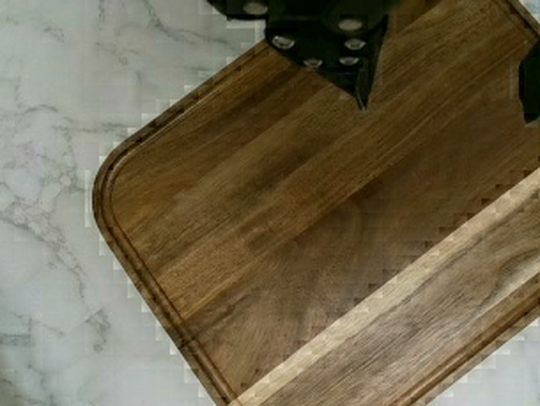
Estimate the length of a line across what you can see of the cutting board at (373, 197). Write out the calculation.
Actual size ≈ 31.7 cm
Opposite edges: (261, 45), (488, 353)
Size in the image = sqrt((488 - 261)^2 + (353 - 45)^2) = 383 px
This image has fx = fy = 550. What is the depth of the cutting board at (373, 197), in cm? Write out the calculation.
Depth = focal length * actual size / size in the image = 550 * 31.7 / 383 = 45.5 cm
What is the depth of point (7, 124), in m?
0.48
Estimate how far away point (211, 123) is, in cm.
46.3
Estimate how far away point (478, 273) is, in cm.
43.3
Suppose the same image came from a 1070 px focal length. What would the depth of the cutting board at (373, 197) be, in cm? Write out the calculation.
Depth = focal length * actual size / size in the image = 1070 * 31.7 / 383 = 88.6 cm
